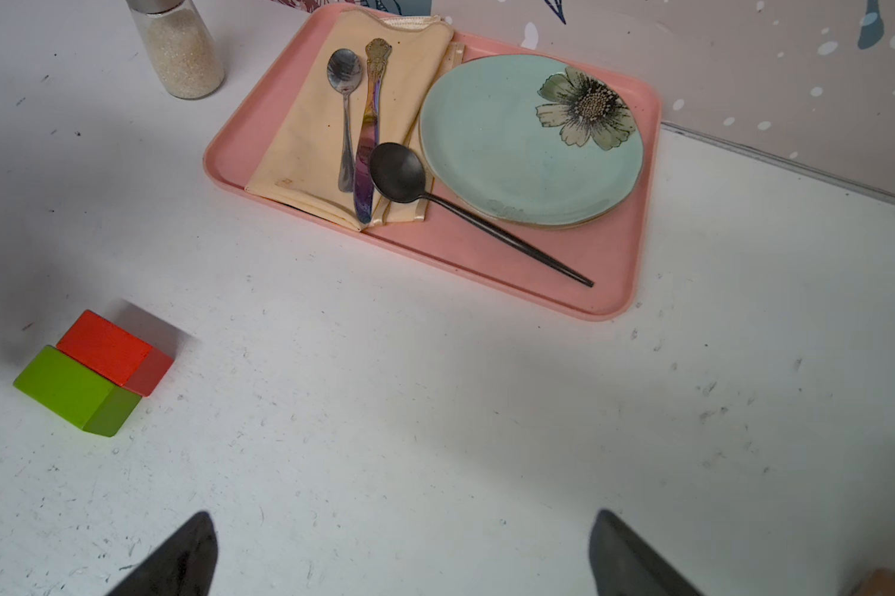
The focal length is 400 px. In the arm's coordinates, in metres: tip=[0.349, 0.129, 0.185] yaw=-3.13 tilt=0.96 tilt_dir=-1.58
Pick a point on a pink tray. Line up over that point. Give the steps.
Pink tray: at (607, 272)
Where the gripper would land: (396, 533)
Offset right in the image ≈ 0.167 m
Offset up in the image ≈ 0.175 m
Image right, in the arm's axes = (cos(yaw), sin(yaw)) = (cos(-3.13), sin(-3.13)) = (-1.000, -0.012)
Image up, in the arm's axes = (-sin(yaw), cos(yaw)) = (0.012, -1.000)
Move = offset right * image right + offset up * image up = 0.167 * (-1.000, -0.012) + 0.175 * (0.012, -1.000) = (-0.165, -0.177) m
Target = tip + move = (0.349, 0.129) + (-0.165, -0.177) = (0.184, -0.048) m
Distance to move = sqrt((-0.165)^2 + (-0.177)^2) = 0.242 m
Lined up already (within 0.02 m)? 0.242 >= 0.02, so no
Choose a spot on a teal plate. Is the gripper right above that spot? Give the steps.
Teal plate: at (515, 147)
Where the gripper would land: (396, 533)
Offset right in the image ≈ 0.104 m
Offset up in the image ≈ 0.294 m
Image right, in the arm's axes = (cos(yaw), sin(yaw)) = (cos(-3.13), sin(-3.13)) = (-1.000, -0.012)
Image up, in the arm's axes = (-sin(yaw), cos(yaw)) = (0.012, -1.000)
Move = offset right * image right + offset up * image up = 0.104 * (-1.000, -0.012) + 0.294 * (0.012, -1.000) = (-0.100, -0.295) m
Target = tip + move = (0.349, 0.129) + (-0.100, -0.295) = (0.249, -0.166) m
Distance to move = sqrt((-0.100)^2 + (-0.295)^2) = 0.311 m
Lined up (within 0.02 m)? 0.311 >= 0.02, so no
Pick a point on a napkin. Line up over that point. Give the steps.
Napkin: at (306, 135)
Where the gripper would land: (396, 533)
Offset right in the image ≈ -0.088 m
Offset up in the image ≈ 0.302 m
Image right, in the arm's axes = (cos(yaw), sin(yaw)) = (cos(-3.13), sin(-3.13)) = (-1.000, -0.012)
Image up, in the arm's axes = (-sin(yaw), cos(yaw)) = (0.012, -1.000)
Move = offset right * image right + offset up * image up = -0.088 * (-1.000, -0.012) + 0.302 * (0.012, -1.000) = (0.092, -0.301) m
Target = tip + move = (0.349, 0.129) + (0.092, -0.301) = (0.441, -0.172) m
Distance to move = sqrt(0.092^2 + (-0.301)^2) = 0.315 m
Lined up already (within 0.02 m)? 0.315 >= 0.02, so no
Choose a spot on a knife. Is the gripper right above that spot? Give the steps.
Knife: at (369, 135)
Where the gripper would land: (396, 533)
Offset right in the image ≈ -0.030 m
Offset up in the image ≈ 0.304 m
Image right, in the arm's axes = (cos(yaw), sin(yaw)) = (cos(-3.13), sin(-3.13)) = (-1.000, -0.012)
Image up, in the arm's axes = (-sin(yaw), cos(yaw)) = (0.012, -1.000)
Move = offset right * image right + offset up * image up = -0.030 * (-1.000, -0.012) + 0.304 * (0.012, -1.000) = (0.034, -0.304) m
Target = tip + move = (0.349, 0.129) + (0.034, -0.304) = (0.383, -0.175) m
Distance to move = sqrt(0.034^2 + (-0.304)^2) = 0.306 m
Lined up (within 0.02 m)? 0.306 >= 0.02, so no
